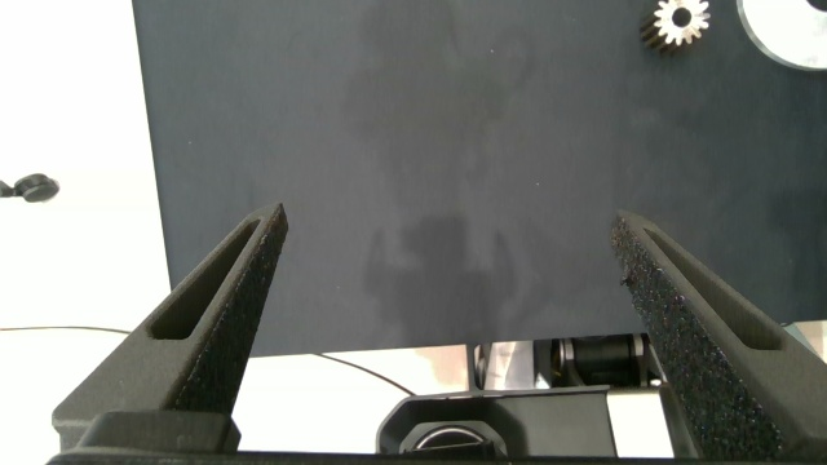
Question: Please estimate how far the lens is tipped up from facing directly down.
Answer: Around 5 degrees

